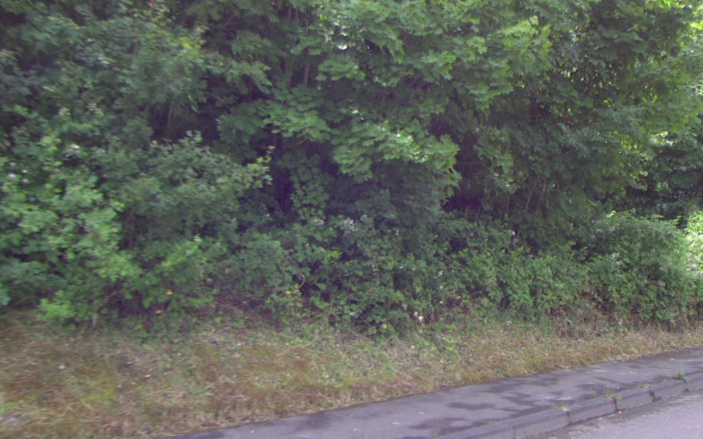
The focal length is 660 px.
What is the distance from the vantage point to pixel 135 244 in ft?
21.8

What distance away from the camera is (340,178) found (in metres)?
8.39

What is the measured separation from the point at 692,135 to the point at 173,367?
15.1m

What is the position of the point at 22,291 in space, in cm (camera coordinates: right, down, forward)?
(-294, 62, 572)

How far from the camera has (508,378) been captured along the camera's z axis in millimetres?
8152

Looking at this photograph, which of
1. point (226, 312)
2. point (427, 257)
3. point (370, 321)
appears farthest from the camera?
point (427, 257)

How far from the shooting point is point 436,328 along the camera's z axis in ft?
30.1

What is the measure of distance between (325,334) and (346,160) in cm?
198

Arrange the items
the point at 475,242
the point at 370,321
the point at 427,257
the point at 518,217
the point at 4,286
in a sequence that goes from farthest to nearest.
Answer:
the point at 518,217, the point at 475,242, the point at 427,257, the point at 370,321, the point at 4,286

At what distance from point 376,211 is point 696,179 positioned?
40.9ft

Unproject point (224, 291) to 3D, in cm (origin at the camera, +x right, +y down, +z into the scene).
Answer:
(-141, 77, 721)

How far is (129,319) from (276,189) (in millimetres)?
4392

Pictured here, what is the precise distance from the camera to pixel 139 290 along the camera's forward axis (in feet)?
20.2

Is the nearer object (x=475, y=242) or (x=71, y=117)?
(x=71, y=117)

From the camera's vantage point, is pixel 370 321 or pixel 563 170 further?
pixel 563 170

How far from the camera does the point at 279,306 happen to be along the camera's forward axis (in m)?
7.50

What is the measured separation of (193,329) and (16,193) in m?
2.11

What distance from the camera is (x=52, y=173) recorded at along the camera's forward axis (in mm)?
5824

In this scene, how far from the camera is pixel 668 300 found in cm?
1275

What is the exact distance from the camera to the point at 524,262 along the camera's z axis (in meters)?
11.2

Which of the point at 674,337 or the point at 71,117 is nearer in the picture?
the point at 71,117

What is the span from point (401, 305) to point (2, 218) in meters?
5.03

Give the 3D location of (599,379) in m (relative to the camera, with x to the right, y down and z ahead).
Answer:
(3.10, 1.94, 8.31)
